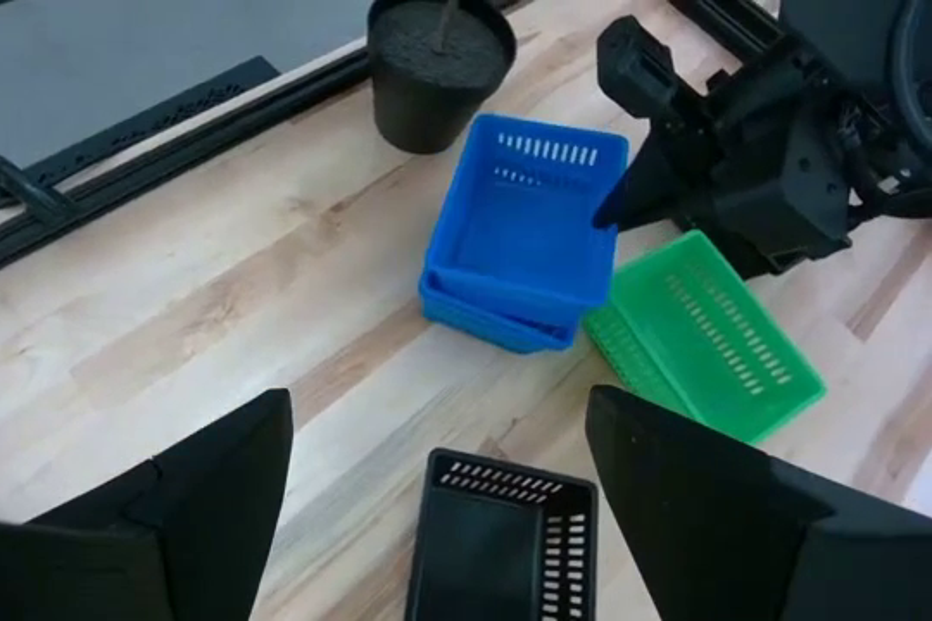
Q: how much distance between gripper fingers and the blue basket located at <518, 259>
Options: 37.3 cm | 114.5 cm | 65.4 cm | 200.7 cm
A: 37.3 cm
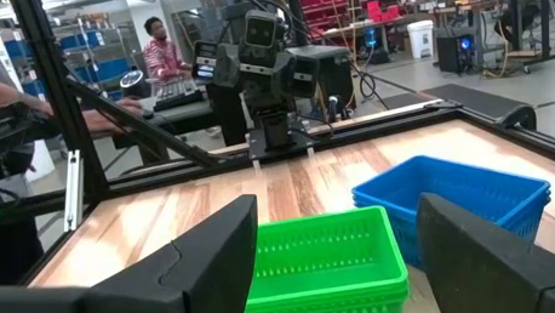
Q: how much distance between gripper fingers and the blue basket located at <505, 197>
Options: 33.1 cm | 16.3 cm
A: 33.1 cm
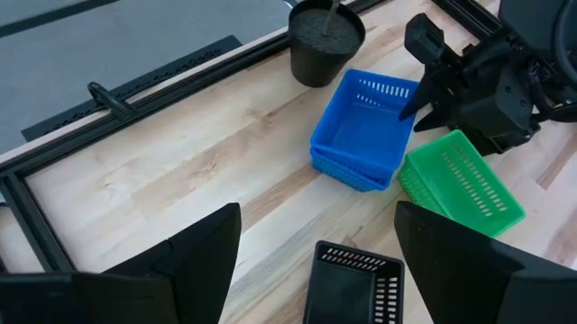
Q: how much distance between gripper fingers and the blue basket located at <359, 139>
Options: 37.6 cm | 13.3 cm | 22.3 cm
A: 37.6 cm
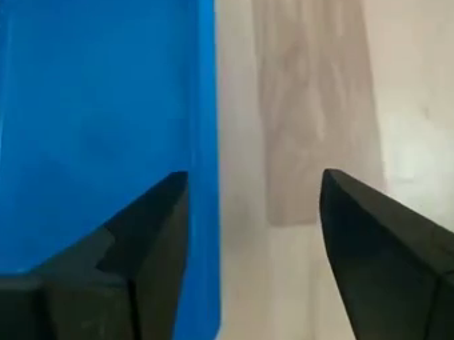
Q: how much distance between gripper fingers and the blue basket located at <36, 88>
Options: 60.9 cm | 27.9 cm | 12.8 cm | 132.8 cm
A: 12.8 cm
